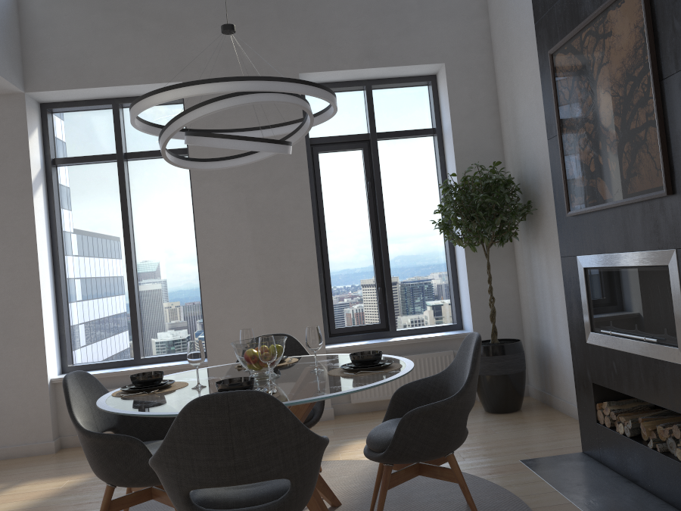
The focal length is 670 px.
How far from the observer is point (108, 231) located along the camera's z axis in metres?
6.11

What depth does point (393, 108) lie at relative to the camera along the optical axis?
6.35 meters

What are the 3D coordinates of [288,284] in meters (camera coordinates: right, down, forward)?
(-0.44, 0.25, 5.76)

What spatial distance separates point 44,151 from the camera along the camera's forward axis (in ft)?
19.6

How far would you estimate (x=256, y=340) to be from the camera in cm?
341

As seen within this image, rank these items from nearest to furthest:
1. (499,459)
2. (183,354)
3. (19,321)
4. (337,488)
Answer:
(337,488) < (499,459) < (19,321) < (183,354)

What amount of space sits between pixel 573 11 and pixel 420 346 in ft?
10.6

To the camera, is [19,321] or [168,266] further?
[168,266]

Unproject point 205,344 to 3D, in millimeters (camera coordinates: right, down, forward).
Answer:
(-1205, 796, 6024)

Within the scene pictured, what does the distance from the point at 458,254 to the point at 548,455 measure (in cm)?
236

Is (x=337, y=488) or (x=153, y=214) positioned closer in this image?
(x=337, y=488)

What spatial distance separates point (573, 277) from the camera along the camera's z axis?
13.1 ft

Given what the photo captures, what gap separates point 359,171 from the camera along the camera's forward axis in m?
6.31

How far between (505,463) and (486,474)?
219 mm

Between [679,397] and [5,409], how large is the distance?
500 cm

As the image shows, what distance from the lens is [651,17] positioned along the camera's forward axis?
290 centimetres

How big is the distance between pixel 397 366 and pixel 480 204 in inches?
89.9

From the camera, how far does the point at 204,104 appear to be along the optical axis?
2.94 m

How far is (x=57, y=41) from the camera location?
5674 mm

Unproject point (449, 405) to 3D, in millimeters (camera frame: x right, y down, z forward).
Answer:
(474, 648, 2911)

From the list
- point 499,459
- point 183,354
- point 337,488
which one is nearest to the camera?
point 337,488

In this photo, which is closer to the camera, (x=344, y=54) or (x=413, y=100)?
(x=344, y=54)

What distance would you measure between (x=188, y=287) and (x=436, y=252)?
2.32 metres
